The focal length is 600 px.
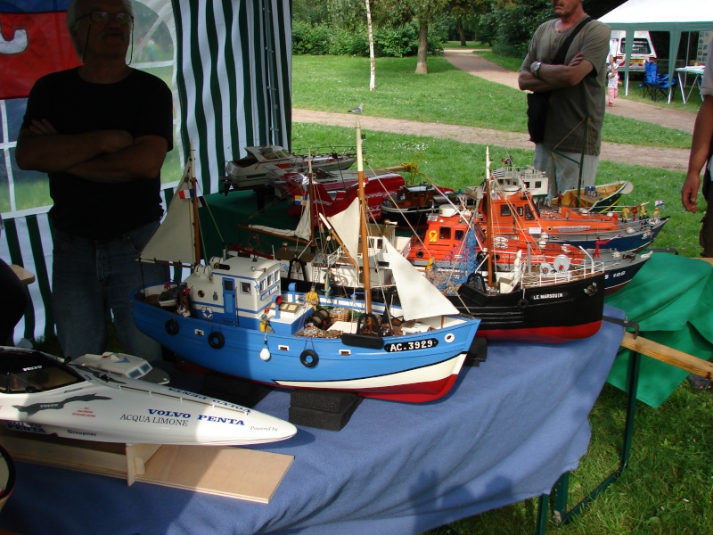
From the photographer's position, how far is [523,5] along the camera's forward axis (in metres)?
36.8

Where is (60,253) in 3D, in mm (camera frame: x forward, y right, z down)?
(3684, -1832, -85)

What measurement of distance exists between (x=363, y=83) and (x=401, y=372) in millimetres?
29285

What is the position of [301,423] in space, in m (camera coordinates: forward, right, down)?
(2.92, -0.27, 0.76)

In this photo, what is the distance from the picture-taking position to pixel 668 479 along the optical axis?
4.63 m

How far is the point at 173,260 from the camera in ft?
11.9

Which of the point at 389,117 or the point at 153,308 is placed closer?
the point at 153,308

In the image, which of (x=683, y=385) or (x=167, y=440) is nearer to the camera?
(x=167, y=440)

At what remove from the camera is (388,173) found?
677cm

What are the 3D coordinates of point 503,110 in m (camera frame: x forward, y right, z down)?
(23.25, 5.72, -6.14)

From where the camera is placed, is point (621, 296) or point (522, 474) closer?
point (522, 474)

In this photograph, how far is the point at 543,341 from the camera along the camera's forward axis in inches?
146

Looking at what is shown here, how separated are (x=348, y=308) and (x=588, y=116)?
4194 mm

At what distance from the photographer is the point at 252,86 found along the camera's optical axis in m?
8.08

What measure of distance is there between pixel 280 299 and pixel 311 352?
0.48 meters

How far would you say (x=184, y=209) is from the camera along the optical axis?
11.8 ft

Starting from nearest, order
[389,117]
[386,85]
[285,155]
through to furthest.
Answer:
[285,155] < [389,117] < [386,85]

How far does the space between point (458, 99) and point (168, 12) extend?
20842 millimetres

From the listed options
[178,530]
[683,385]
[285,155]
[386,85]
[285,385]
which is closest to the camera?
[178,530]

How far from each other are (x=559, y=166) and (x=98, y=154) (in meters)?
5.02

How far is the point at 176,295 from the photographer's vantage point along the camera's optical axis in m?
3.52

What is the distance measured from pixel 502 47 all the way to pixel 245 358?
43433 millimetres

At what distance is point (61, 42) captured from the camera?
5.66 m
